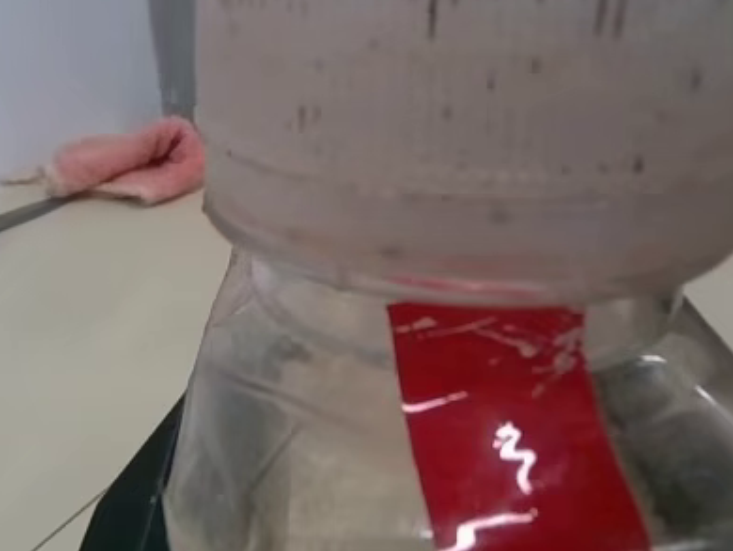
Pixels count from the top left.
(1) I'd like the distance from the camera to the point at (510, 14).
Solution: 6.9 centimetres
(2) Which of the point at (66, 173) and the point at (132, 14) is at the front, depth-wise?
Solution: the point at (66, 173)
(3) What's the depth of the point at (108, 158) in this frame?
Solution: 62.2 centimetres
